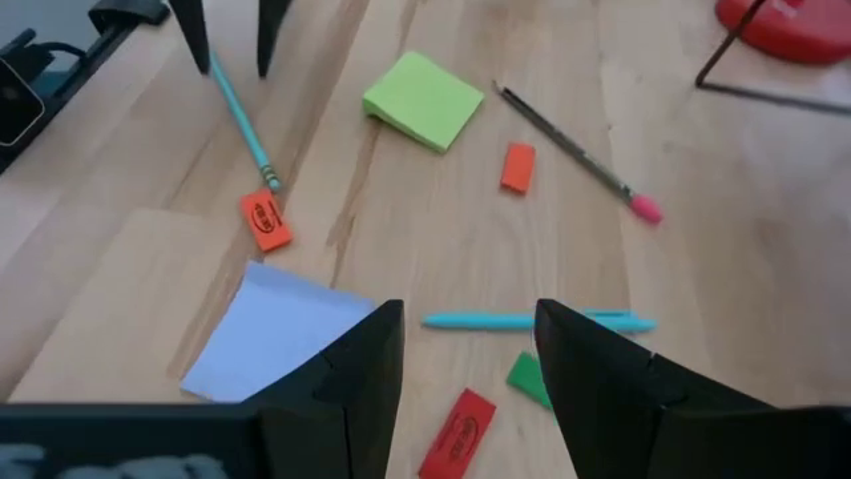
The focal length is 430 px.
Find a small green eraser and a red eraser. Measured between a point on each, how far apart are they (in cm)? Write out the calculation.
Small green eraser: pixel (524, 377), depth ≈ 24.2 cm
Red eraser: pixel (454, 446), depth ≈ 22.0 cm
Offset across the image ≈ 5.0 cm
Depth offset = 24.2 - 22.0 = 2.2 cm
Straight-line distance = sqrt(offset across the image^2 + depth offset^2) = sqrt(5.0^2 + 2.2^2) = 5.5 cm
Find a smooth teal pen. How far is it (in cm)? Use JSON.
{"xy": [618, 319], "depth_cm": 26.6}
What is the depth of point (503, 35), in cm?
42.3
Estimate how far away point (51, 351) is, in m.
0.226
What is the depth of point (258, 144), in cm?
31.2
